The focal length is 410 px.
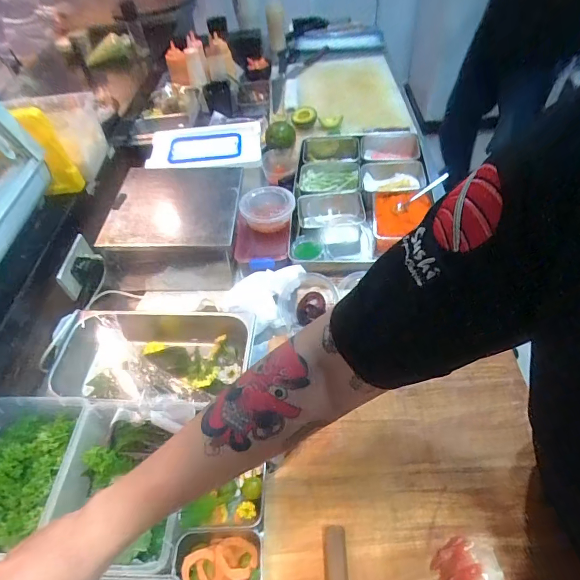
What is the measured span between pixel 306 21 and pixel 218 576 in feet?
5.987

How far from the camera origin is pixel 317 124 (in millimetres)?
1088

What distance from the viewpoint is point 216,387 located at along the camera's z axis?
25.68 inches

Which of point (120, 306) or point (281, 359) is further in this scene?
point (120, 306)

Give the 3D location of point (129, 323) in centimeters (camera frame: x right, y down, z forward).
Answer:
(-27.6, 5.8, 70.5)

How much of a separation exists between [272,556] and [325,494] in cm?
9.4

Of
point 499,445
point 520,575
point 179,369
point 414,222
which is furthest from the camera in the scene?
point 414,222

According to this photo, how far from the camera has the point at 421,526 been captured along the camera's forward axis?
1.603 feet

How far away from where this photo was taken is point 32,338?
0.728 metres

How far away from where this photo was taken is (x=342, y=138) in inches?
41.29

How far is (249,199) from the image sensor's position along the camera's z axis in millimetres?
807

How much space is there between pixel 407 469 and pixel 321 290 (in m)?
0.323

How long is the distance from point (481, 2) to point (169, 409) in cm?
273.6

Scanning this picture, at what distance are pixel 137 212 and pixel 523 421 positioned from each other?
0.714 meters

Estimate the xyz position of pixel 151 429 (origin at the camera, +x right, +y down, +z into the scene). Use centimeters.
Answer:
(-19.4, 19.6, 57.3)

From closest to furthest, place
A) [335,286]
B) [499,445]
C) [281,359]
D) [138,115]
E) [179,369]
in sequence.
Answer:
[281,359] → [499,445] → [179,369] → [335,286] → [138,115]

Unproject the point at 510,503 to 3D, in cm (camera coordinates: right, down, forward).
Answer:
(26.5, 25.6, 49.1)

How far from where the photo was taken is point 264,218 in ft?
2.503

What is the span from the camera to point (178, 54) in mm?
1183

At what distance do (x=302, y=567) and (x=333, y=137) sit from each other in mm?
924

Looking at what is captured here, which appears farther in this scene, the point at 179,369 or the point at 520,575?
the point at 179,369

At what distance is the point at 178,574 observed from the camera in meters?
0.463

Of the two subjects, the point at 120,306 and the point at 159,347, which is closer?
the point at 159,347
